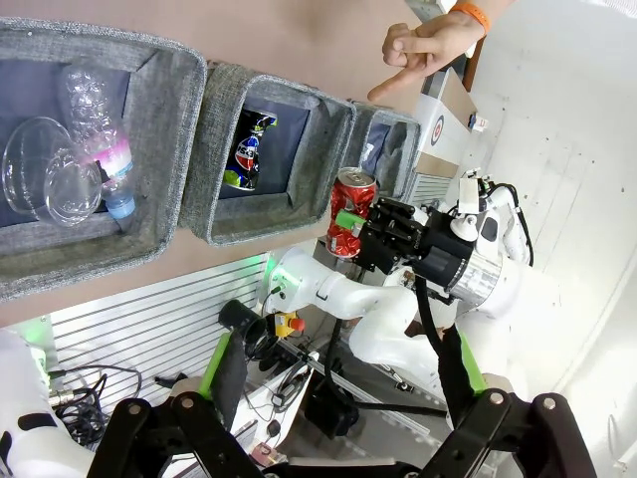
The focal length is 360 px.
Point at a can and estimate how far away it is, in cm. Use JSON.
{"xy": [242, 166], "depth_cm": 47.2}
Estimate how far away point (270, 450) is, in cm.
120.9
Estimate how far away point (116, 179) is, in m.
0.308
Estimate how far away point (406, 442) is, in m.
3.123
